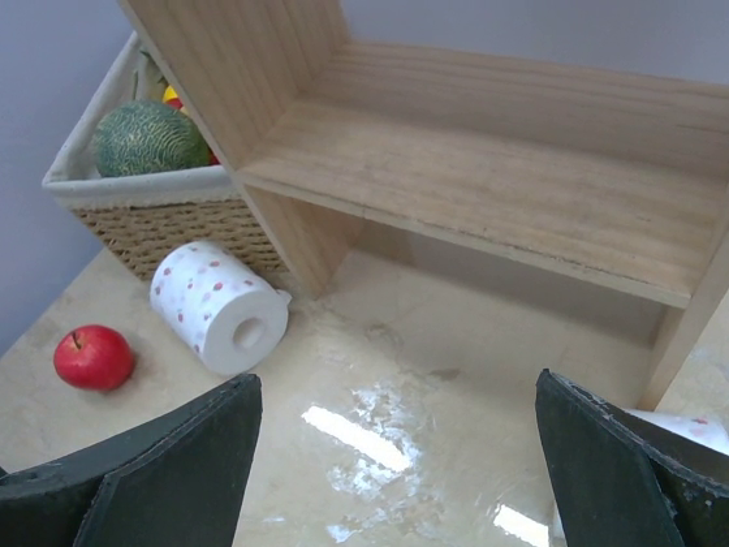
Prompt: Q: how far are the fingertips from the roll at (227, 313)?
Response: That's about 413 millimetres.

